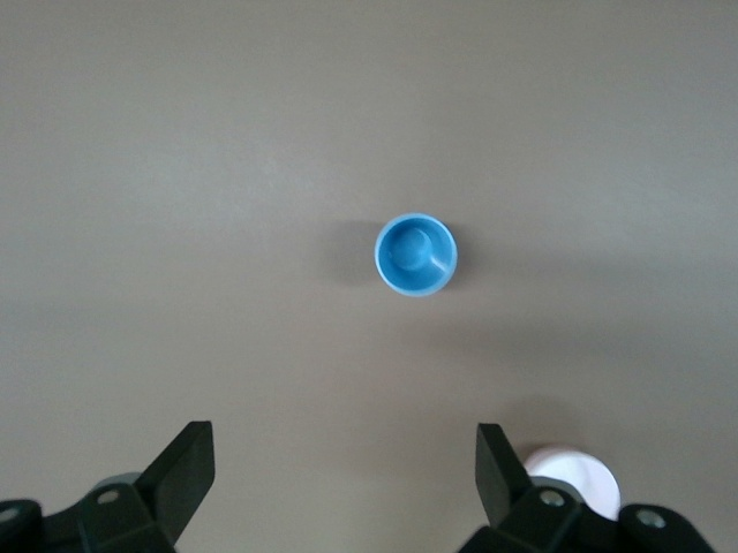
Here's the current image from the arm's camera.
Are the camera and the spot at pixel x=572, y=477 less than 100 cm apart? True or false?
True.
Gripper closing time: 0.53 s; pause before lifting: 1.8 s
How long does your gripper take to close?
0.53 s
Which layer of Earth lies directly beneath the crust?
The mantle
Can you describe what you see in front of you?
A small blue cup-like container with an open top sits near the middle of a plain greyish surface. My black gripper fingers reach in from the bottom corners, and a round white object is partly hidden behind the right one.
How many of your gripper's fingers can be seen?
Two
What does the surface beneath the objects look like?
It is a plain, smooth, greyish-beige surface with soft shadows on it.
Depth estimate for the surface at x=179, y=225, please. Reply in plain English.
Approximately 57.0 cm.
